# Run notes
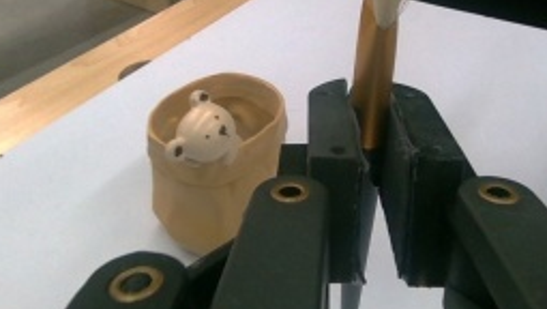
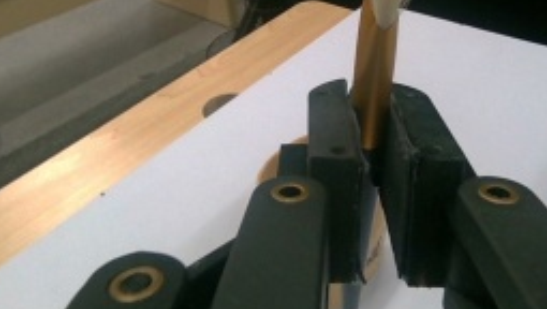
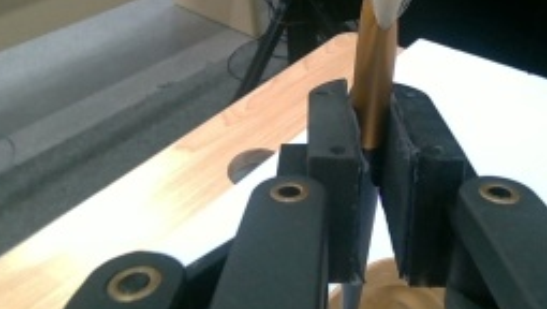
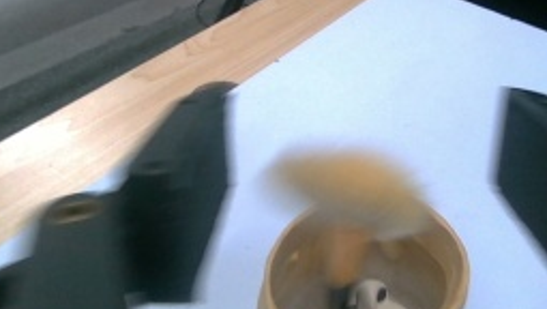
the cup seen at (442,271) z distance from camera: 17.9 centimetres
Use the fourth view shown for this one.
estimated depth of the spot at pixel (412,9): 43.2 centimetres
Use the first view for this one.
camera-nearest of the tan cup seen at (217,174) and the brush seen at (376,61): the brush
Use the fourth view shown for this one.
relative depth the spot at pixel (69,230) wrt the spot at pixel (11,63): -147.3 centimetres
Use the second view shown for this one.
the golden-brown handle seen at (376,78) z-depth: 9.3 centimetres
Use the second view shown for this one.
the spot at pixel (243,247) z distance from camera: 6.4 centimetres
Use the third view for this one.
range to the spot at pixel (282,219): 7.0 centimetres
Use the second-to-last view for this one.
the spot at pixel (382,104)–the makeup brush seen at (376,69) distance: 0.8 centimetres
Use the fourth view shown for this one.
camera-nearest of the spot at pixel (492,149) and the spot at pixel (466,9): the spot at pixel (492,149)
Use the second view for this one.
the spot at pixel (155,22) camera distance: 214.3 centimetres
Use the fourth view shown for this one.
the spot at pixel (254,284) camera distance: 24.8 centimetres
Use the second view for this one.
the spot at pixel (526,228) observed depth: 6.3 centimetres
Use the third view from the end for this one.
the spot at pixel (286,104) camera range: 44.0 centimetres
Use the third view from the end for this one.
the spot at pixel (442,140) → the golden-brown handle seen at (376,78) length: 2.0 centimetres
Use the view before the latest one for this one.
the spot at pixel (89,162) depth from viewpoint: 149.1 centimetres
